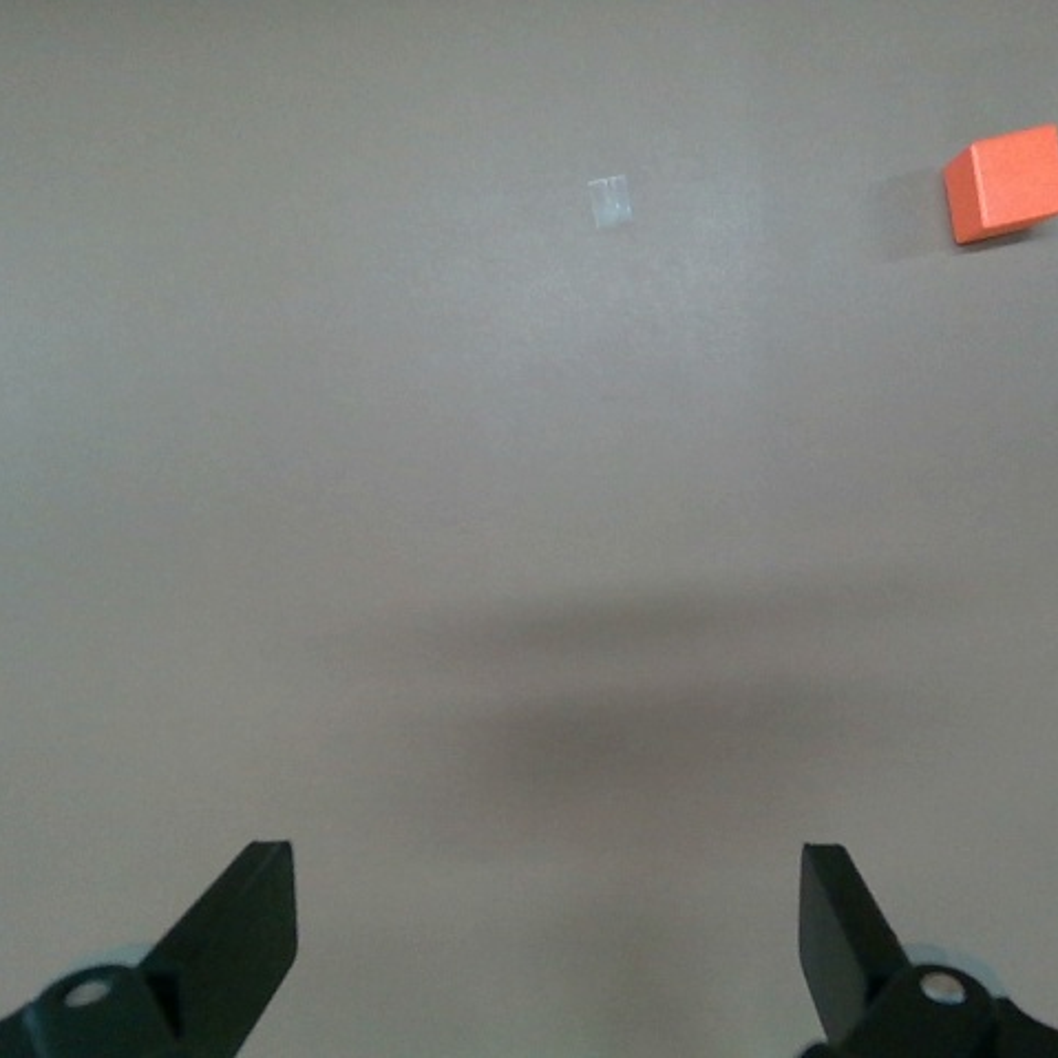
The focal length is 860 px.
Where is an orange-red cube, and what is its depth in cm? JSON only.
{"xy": [1003, 180], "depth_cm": 49.9}
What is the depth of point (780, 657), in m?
0.586
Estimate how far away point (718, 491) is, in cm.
57.1
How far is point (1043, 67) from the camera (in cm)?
52.2
